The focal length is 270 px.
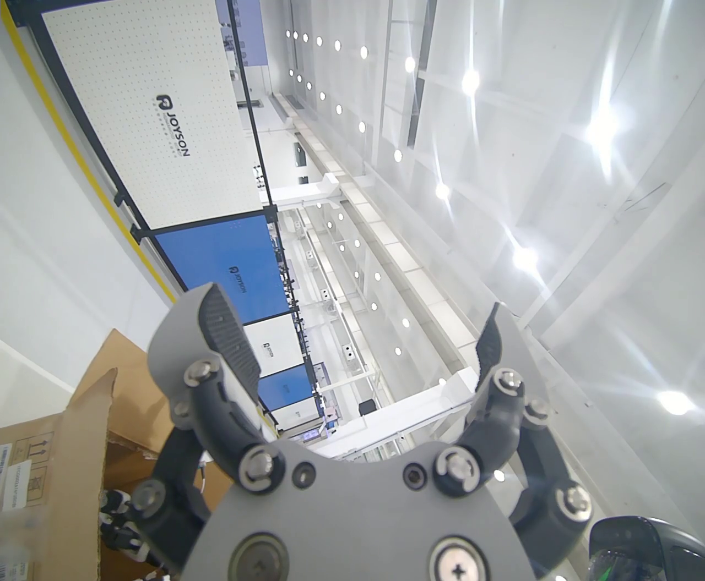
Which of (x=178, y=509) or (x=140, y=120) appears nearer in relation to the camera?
(x=178, y=509)

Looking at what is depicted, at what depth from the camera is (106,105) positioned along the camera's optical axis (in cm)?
151.0

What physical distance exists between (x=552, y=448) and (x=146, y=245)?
2845mm

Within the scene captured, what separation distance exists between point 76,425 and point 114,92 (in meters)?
2.21

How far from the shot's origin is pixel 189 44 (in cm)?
146.6

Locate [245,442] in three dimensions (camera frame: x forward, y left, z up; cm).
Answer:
(6.9, 3.1, -4.1)

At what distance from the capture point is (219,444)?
0.223 feet

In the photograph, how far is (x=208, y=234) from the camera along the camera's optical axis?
2314mm

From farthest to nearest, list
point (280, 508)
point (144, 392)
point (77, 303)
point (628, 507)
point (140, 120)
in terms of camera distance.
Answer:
1. point (628, 507)
2. point (140, 120)
3. point (77, 303)
4. point (144, 392)
5. point (280, 508)

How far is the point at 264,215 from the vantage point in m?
2.39

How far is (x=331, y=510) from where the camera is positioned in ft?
0.18

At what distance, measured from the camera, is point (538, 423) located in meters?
0.08

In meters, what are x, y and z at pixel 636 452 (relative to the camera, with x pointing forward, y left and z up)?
(3.642, -4.294, -2.537)

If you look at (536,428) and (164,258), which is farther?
(164,258)

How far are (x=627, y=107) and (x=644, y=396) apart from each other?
12.765 feet

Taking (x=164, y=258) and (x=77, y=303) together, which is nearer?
(x=77, y=303)

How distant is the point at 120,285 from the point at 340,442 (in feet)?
18.07

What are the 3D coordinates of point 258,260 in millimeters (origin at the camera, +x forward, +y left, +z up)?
(2690, 1042, 308)

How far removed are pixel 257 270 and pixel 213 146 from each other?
122.8 cm

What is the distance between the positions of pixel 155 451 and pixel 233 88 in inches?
84.02

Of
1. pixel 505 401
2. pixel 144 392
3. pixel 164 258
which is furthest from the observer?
pixel 164 258

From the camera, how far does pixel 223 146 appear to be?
6.253 ft

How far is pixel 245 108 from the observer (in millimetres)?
1887
